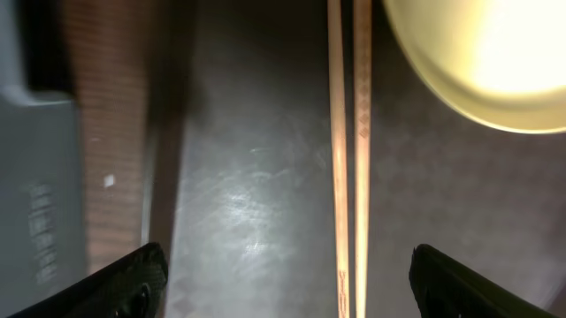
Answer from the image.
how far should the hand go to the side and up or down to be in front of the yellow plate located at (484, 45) right: 9.6 centimetres / up: 6.1 centimetres
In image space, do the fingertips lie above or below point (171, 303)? above
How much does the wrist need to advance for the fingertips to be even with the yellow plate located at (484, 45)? 7.5 centimetres
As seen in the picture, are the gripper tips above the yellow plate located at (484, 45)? no
